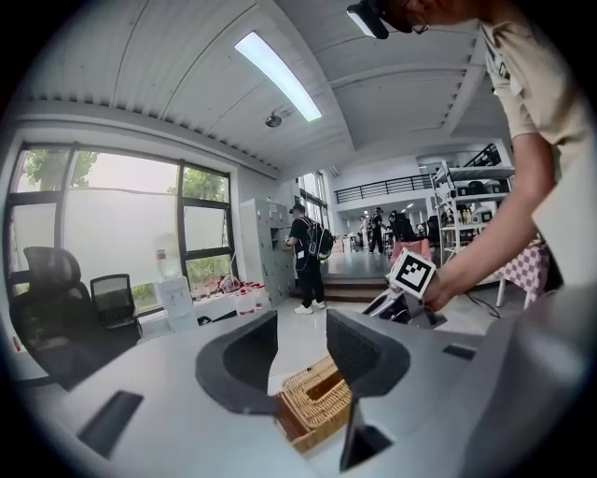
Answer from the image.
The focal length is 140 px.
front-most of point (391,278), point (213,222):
Point (391,278)
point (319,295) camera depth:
2.11 meters
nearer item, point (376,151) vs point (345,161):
Point (376,151)
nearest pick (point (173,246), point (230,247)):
Point (173,246)
